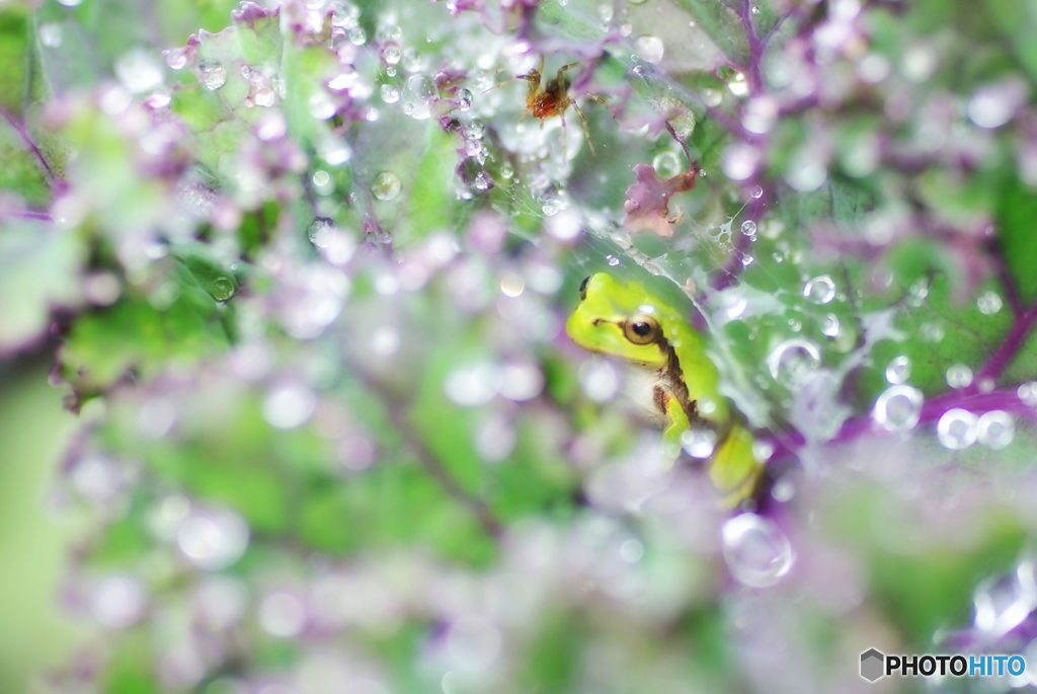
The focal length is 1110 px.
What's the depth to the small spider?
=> roughly 12.6 centimeters
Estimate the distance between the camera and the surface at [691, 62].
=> roughly 12.6 centimeters
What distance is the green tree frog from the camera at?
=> roughly 12.8 centimeters
